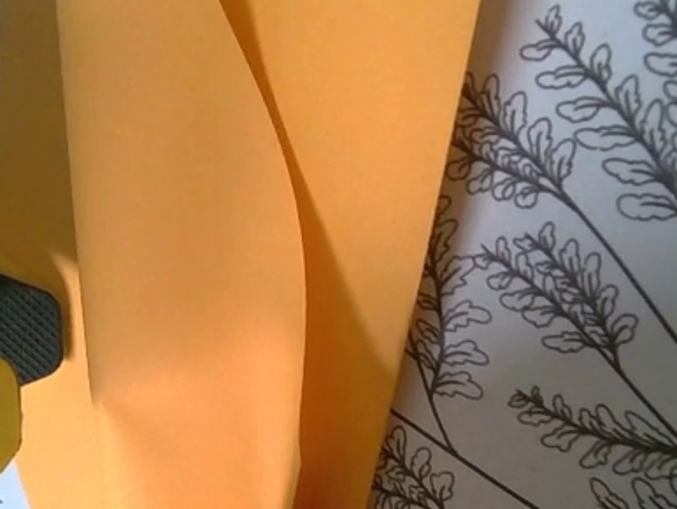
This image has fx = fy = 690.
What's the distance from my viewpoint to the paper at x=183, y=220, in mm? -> Maybe 96 mm.
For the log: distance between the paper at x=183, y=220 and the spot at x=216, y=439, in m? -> Roughly 0.032 m in a straight line.
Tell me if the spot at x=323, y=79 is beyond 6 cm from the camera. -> Yes
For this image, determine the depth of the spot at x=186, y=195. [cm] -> Roughly 9.5 cm from the viewpoint.
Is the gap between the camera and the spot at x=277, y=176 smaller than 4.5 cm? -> No
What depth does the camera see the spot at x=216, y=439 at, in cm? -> About 9.8 cm.
